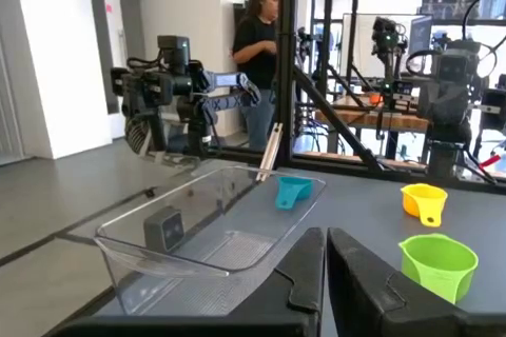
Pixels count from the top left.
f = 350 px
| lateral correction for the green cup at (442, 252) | right |
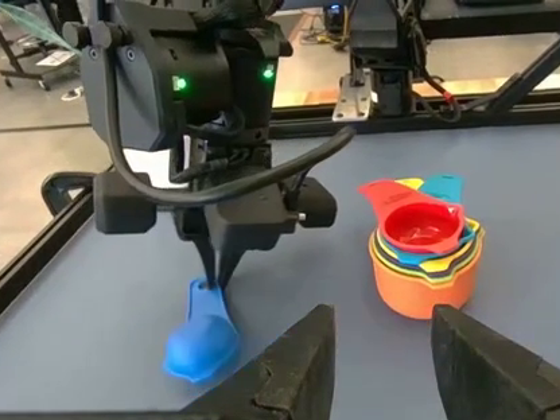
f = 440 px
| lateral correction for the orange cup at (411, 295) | right |
